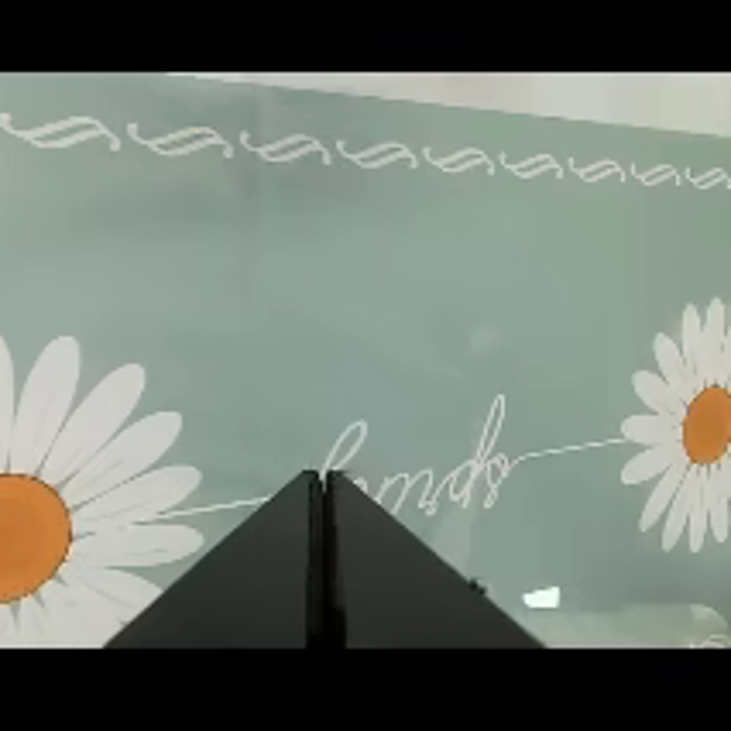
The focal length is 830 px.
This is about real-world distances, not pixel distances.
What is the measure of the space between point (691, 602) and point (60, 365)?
0.317 m

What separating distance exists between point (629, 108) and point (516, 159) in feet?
0.208

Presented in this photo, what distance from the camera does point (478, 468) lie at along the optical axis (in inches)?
12.46

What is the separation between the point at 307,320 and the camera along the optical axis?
0.883 feet

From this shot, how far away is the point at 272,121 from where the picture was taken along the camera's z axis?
0.254 metres

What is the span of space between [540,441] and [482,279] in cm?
7.2

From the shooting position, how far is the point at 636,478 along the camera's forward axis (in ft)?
1.206

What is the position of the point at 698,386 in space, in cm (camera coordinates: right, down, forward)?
(15.2, 0.9, 38.2)

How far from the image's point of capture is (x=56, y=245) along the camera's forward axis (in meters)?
0.224

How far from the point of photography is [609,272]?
0.342 metres

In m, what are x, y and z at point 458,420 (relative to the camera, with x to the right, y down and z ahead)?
(0.034, 0.020, 0.308)

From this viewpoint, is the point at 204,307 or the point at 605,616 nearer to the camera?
the point at 204,307

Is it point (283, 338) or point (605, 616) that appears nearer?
point (283, 338)

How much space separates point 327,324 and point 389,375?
31 mm

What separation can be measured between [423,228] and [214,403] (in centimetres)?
9.7

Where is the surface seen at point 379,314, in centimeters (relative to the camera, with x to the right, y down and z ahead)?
(0.5, -1.8, 28.4)

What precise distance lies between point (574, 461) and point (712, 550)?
0.112m

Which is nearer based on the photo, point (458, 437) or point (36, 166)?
point (36, 166)

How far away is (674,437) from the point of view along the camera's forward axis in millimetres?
377

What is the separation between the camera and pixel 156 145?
0.235 m

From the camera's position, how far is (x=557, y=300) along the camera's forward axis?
0.328 meters
